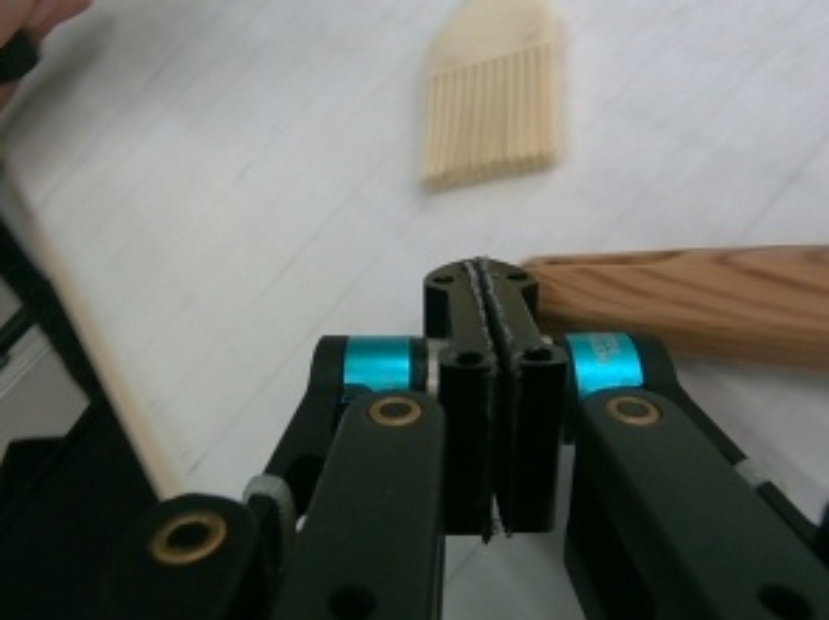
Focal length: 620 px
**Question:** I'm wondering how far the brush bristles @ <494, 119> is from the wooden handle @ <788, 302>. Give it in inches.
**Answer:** Between the wooden handle @ <788, 302> and the brush bristles @ <494, 119>, the distance is 2.7 in.

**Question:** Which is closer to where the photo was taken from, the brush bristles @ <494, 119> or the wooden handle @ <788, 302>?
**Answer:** Between the brush bristles @ <494, 119> and the wooden handle @ <788, 302>, the lens is nearest to the wooden handle.

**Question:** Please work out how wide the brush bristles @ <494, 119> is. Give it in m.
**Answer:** The brush bristles @ <494, 119> measures 0.028 m across.

